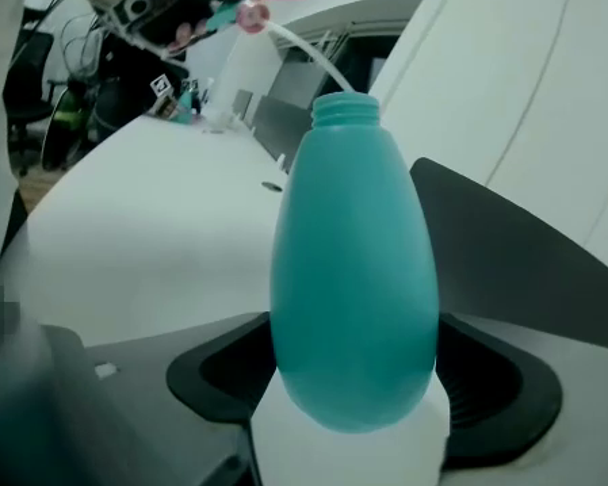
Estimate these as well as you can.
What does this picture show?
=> It shows a teal bottle without a cap held between black gripper fingers, with a white table behind it.
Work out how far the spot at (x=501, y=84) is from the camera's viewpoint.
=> 11.0 inches
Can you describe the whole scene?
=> A gripper with black fingers holds a teal bottle with an open, threaded neck, and a thin white tube runs near its top. Behind it is a white table with some small items at its far end. A dark office chair and some cables are visible in the upper left background.
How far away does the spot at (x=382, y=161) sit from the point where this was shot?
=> 2.9 inches
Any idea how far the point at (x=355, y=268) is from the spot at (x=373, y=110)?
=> 2.8 inches
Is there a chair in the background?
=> Yes, there is a dark chair in the background.
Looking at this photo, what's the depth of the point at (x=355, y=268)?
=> 2.9 inches
